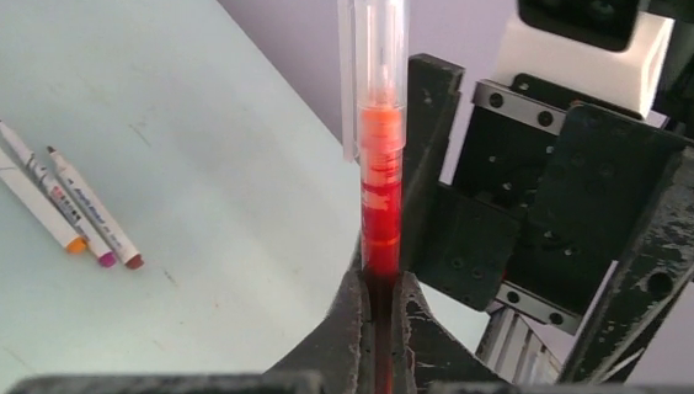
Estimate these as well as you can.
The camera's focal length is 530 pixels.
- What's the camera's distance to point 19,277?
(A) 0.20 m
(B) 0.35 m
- (B)
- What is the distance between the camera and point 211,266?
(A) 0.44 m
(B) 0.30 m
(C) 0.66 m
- (A)
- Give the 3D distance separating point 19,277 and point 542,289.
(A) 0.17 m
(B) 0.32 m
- (B)
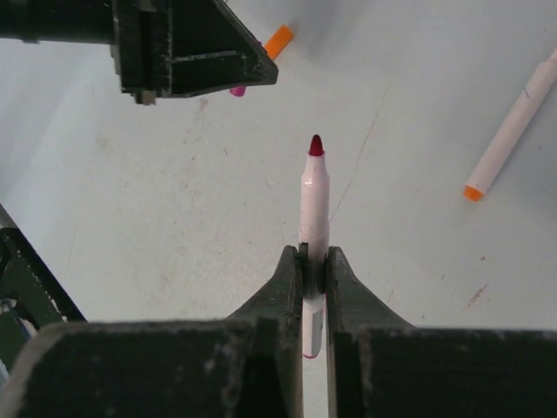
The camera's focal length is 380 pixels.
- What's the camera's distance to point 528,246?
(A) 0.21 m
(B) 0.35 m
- (A)
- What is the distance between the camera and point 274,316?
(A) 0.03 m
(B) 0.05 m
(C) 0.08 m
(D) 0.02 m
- (C)
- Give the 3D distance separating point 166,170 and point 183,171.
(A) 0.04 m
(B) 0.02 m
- (B)
